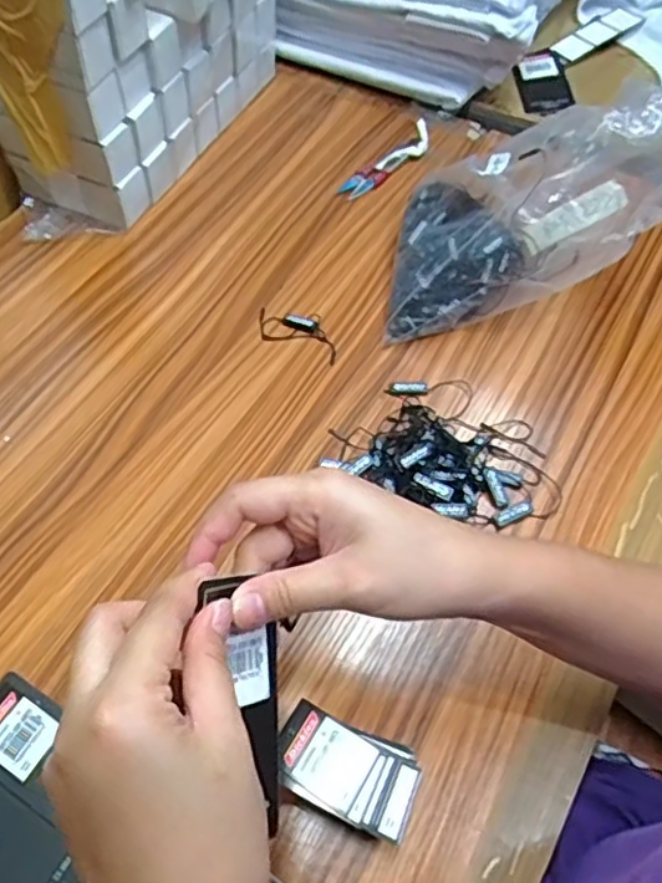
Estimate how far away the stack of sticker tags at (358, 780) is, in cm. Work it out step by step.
Opposite edges: (278, 739), (413, 804)
True span ≈ 8.0 cm
Span in the image = √((413 - 278)² + (804 - 739)²) = 150 px
Focal length ≈ 710 px
Depth = focal length · true span / span in the image = 710 · 8.0 / 150 = 37.9 cm
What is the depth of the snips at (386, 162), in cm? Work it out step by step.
Opposite edges: (339, 194), (426, 120)
True span ≈ 10.8 cm
Span in the image = √((426 - 339)² + (194 - 120)²) = 114 px
Depth = focal length · true span / span in the image = 710 · 10.8 / 114 = 67.3 cm
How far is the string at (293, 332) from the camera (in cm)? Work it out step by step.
Opposite edges: (258, 319), (336, 347)
True span ≈ 6.6 cm
Span in the image = √((336 - 258)² + (347 - 319)²) = 83 px
Depth = focal length · true span / span in the image = 710 · 6.6 / 83 = 56.5 cm
